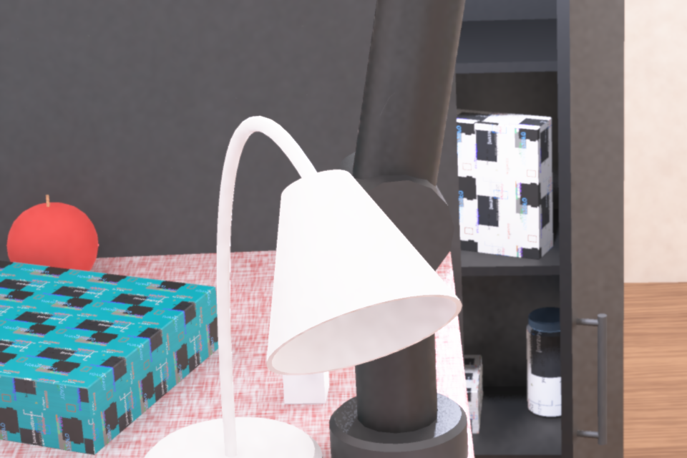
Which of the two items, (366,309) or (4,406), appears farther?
(4,406)

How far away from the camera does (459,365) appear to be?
144.6 cm

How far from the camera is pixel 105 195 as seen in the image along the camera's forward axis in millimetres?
1684

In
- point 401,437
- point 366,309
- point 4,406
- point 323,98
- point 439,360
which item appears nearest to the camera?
point 366,309

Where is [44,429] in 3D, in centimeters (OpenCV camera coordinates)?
(-21.6, 14.4, 134.2)

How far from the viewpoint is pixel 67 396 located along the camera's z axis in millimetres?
1323

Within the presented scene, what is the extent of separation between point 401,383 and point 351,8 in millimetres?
474

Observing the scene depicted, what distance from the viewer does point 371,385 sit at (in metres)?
1.258

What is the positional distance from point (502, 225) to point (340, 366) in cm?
153.1

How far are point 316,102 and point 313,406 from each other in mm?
357

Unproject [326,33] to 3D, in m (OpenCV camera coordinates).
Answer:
(-0.015, -0.171, 1.629)

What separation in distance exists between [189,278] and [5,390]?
328mm

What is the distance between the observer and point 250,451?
4.219ft

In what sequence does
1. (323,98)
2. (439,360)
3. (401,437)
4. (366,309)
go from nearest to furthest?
(366,309), (401,437), (439,360), (323,98)

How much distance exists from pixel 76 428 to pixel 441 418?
0.263 metres

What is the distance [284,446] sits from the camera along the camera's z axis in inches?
50.85

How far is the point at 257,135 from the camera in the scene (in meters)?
1.662

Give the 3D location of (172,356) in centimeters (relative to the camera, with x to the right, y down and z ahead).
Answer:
(-13.1, 9.8, 142.7)

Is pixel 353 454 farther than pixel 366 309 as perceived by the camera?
Yes

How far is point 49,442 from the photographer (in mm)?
1345

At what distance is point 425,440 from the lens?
125.2 cm

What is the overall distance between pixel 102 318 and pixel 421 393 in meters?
0.296

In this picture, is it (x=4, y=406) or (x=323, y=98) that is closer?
(x=4, y=406)
